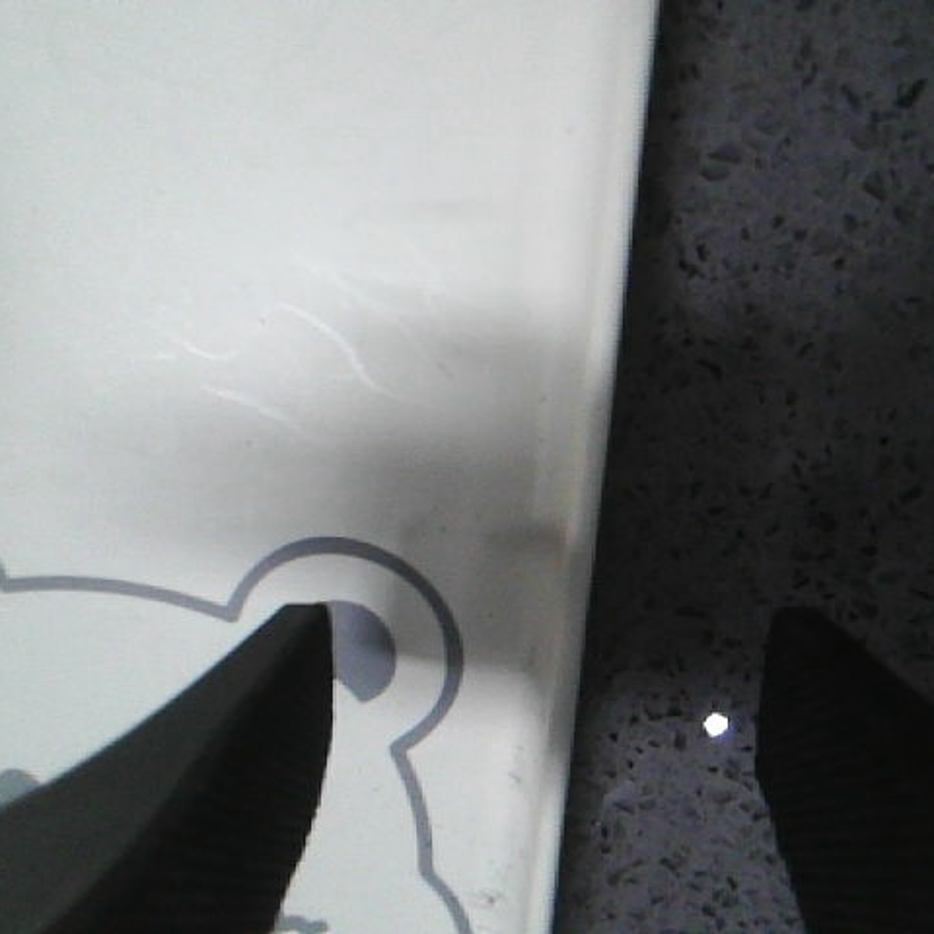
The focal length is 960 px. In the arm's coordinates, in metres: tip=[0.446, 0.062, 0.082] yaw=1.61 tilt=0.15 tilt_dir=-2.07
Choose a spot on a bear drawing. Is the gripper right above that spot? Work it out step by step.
Bear drawing: pixel (417, 643)
Spot straight below the gripper: (548, 670)
Gap right in the image ≈ -0.021 m
Gap up in the image ≈ -0.007 m (measured in the arm's xy plane; from this camera angle, the point appears above the landing spot)
Image right, in the arm's axes = (cos(yaw), sin(yaw)) = (cos(1.61), sin(1.61)) = (-0.039, 0.999)
Image up, in the arm's axes = (-sin(yaw), cos(yaw)) = (-0.999, -0.039)
Move = gap right × image right + gap up × image up = -0.021 × (-0.039, 0.999) + (-0.007) × (-0.999, -0.039) = (0.008, -0.021) m
Target = tip + move = (0.446, 0.062) + (0.008, -0.021) = (0.454, 0.041) m
Distance to move = √(0.008² + (-0.021)²) = 0.022 m
Lined up (within 0.02 m)? 0.022 ≥ 0.02, so no
